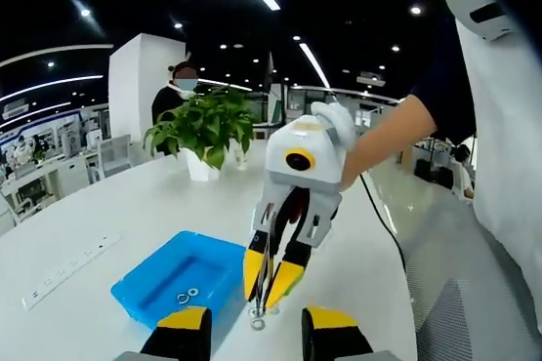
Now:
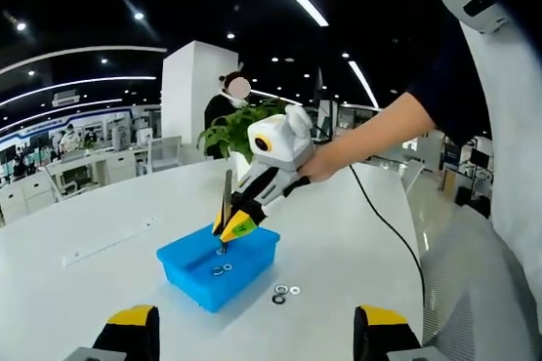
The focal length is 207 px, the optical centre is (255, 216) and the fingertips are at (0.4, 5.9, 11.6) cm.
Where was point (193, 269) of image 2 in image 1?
[152, 303]
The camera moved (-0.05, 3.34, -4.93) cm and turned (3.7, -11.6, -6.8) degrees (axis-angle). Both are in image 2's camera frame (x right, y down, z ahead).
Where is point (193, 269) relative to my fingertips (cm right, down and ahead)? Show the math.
In image 1: (152, 303)
Lens distortion: too large to triangulate
Depth ~ 32.2 cm
Right of the camera ~ -10.1 cm
Down from the camera ~ 8.8 cm
From the fingertips = (right, down, depth) - fingertips = (-10.1, 8.8, 32.2) - (0.4, 5.9, 11.6) = (-10.5, 2.9, 20.6) cm
Between the fingers? no
